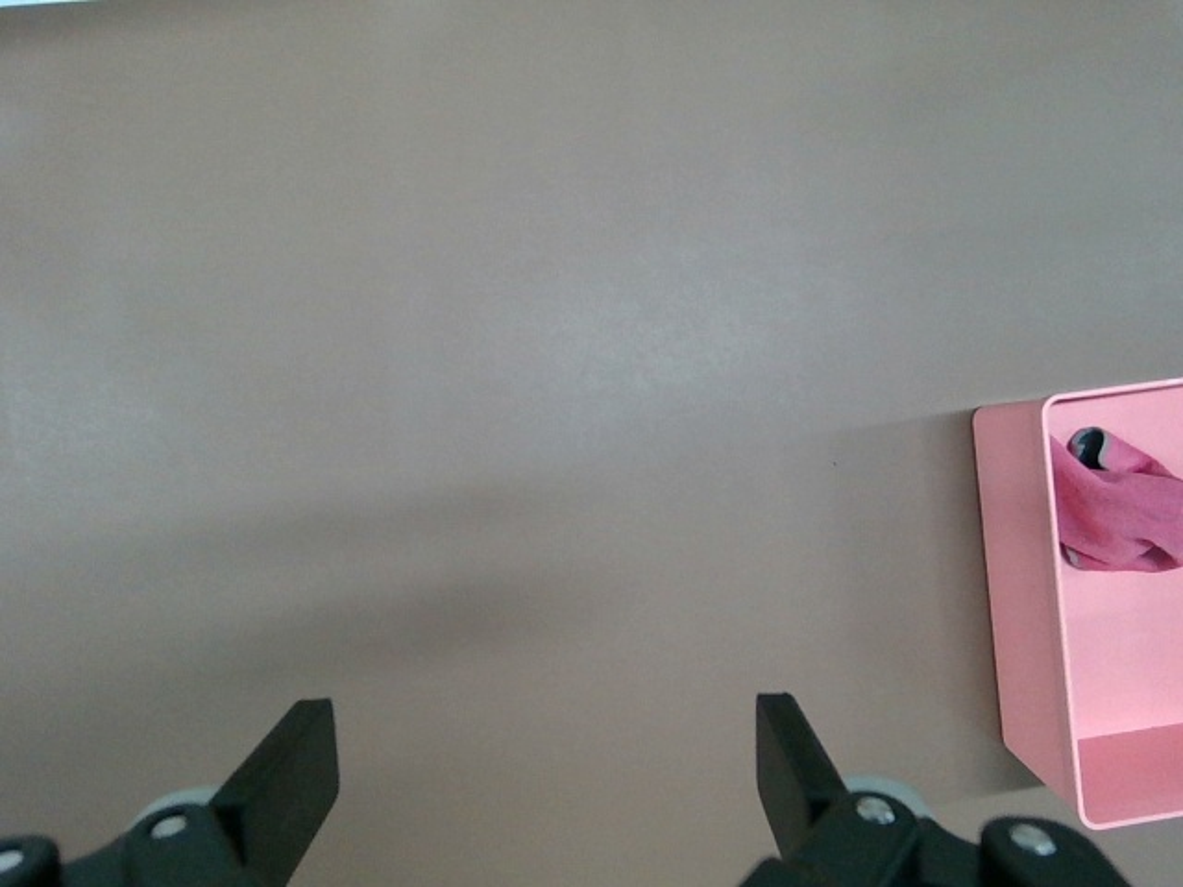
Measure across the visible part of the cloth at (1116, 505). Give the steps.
Actual size ≈ 11.0 cm
Edge pixels: (1116, 438), (1116, 570)
Apparent size = 570 − 438 = 132 px
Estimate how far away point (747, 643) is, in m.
0.598
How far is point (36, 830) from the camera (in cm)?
56.5
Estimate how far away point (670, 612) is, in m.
0.592
